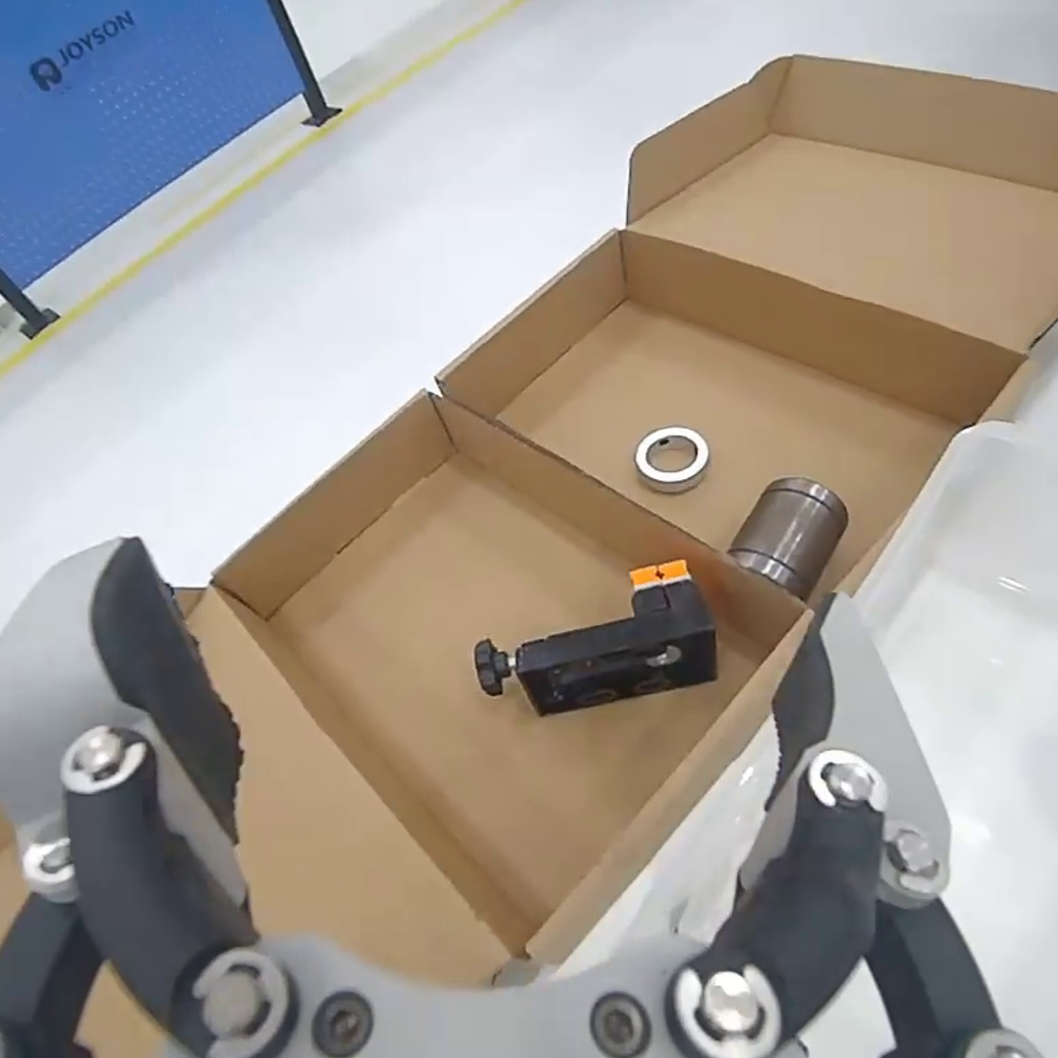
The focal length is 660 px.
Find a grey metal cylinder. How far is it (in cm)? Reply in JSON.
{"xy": [795, 527], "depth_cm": 35.8}
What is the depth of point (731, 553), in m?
0.370
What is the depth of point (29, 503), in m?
1.690
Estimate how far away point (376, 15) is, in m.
2.716
